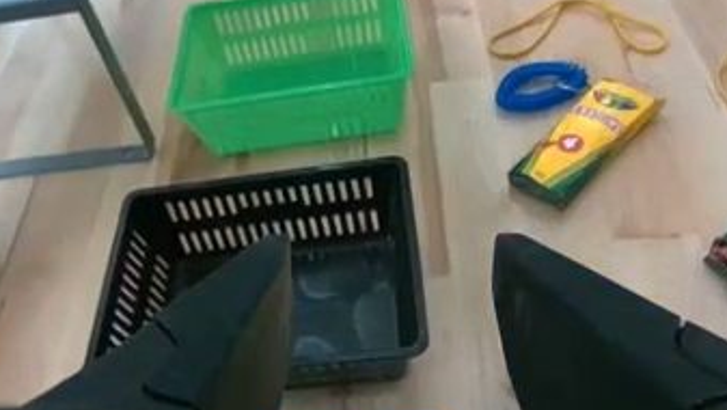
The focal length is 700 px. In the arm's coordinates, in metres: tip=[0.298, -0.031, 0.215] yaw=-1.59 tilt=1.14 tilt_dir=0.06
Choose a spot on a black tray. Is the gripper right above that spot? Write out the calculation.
Black tray: pixel (350, 301)
Spot straight below the gripper: below the image
Error right in the image ~ -0.042 m
Error up in the image ~ 0.138 m
Image right, in the arm's axes = (cos(yaw), sin(yaw)) = (cos(-1.59), sin(-1.59)) = (-0.019, -1.000)
Image up, in the arm's axes = (-sin(yaw), cos(yaw)) = (1.000, -0.019)
Move = error right * image right + error up * image up = -0.042 * (-0.019, -1.000) + 0.138 * (1.000, -0.019) = (0.139, 0.039) m
New position = tip + move = (0.298, -0.031) + (0.139, 0.039) = (0.437, 0.008) m
Length of the move = sqrt(0.139**2 + 0.039**2) = 0.144 m
Lined up (within 0.02 m)? 0.144 >= 0.02, so no
